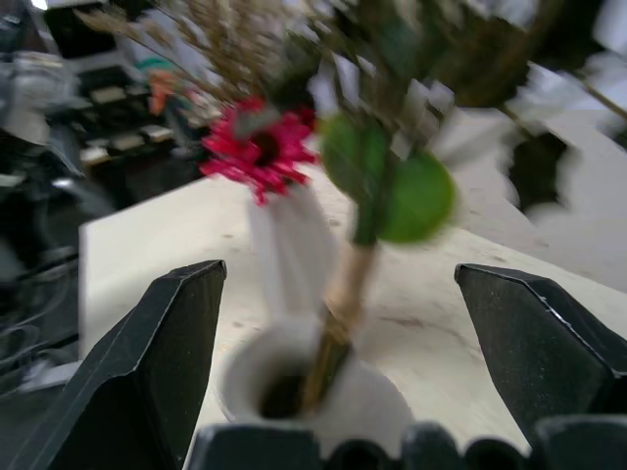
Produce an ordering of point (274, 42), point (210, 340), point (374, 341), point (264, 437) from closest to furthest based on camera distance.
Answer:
1. point (264, 437)
2. point (210, 340)
3. point (274, 42)
4. point (374, 341)

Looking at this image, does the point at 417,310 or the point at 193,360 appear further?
the point at 417,310

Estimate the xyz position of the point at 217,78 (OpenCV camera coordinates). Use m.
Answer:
(-0.050, -0.084, 0.206)

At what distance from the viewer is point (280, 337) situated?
14.5 cm

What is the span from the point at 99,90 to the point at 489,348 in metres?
0.280

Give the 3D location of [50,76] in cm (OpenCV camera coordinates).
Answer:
(-21.1, -12.9, 31.1)

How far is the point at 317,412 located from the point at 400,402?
0.032 m

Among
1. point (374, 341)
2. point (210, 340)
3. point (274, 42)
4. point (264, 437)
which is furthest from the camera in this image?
point (374, 341)

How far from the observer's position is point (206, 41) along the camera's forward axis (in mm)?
202

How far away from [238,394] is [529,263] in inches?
12.37

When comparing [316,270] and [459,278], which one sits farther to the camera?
[316,270]

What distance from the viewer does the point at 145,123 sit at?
0.949ft

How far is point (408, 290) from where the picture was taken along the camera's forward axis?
35.4 centimetres

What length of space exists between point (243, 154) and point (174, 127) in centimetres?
7.8

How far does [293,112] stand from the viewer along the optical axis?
21.2 cm

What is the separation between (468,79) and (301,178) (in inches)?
4.17

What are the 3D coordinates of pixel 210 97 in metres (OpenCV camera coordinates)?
(-0.057, -0.079, 0.222)

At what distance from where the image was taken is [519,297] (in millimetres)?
78

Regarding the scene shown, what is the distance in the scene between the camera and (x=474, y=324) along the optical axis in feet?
0.317

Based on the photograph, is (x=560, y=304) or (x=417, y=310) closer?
(x=560, y=304)

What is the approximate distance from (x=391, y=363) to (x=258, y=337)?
17.4 centimetres

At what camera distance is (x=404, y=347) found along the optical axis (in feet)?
0.981

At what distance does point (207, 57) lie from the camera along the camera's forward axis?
201mm
